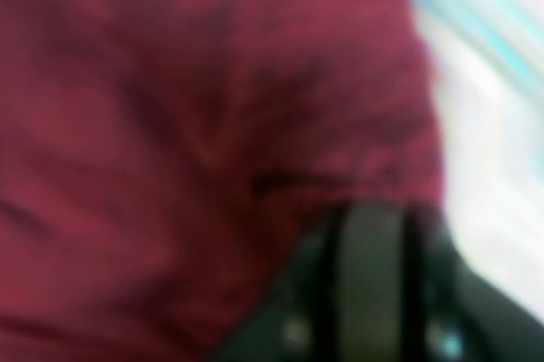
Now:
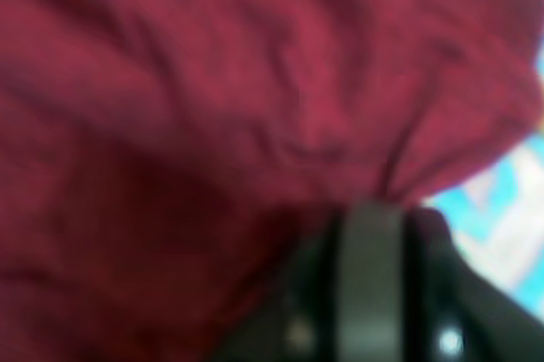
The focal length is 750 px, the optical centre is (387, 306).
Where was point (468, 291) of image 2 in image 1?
on the gripper
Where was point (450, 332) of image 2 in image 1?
on the gripper
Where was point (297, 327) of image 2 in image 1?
on the gripper
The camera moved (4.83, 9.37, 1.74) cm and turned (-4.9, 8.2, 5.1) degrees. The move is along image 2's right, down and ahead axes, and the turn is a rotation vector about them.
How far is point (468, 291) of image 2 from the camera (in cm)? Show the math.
Same point in image 1: it moves with the camera, so can't triangulate
Estimated depth ≈ 9.7 cm
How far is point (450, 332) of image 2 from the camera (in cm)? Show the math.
Same point in image 1: it moves with the camera, so can't triangulate
Estimated depth ≈ 8.9 cm
